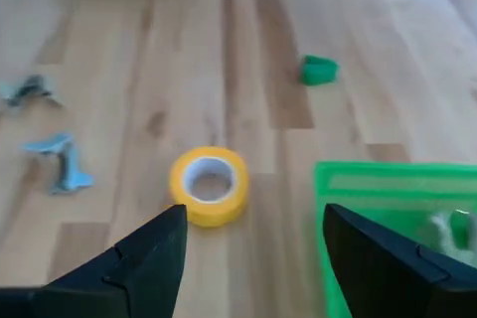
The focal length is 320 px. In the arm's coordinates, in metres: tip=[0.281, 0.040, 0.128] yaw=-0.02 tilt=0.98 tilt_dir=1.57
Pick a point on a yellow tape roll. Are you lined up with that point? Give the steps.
Yellow tape roll: pixel (208, 185)
Spot straight below the gripper: (249, 306)
Gap right in the image ~ -0.034 m
Gap up in the image ~ 0.096 m
Image right, in the arm's axes = (cos(yaw), sin(yaw)) = (cos(-0.02), sin(-0.02)) = (1.000, -0.020)
Image up, in the arm's axes = (-sin(yaw), cos(yaw)) = (0.020, 1.000)
Move = gap right * image right + gap up * image up = -0.034 * (1.000, -0.020) + 0.096 * (0.020, 1.000) = (-0.032, 0.097) m
New position = tip + move = (0.281, 0.040) + (-0.032, 0.097) = (0.249, 0.137) m
Length of the move = sqrt((-0.032)**2 + 0.097**2) = 0.102 m
Lined up (within 0.02 m)? 0.102 >= 0.02, so no
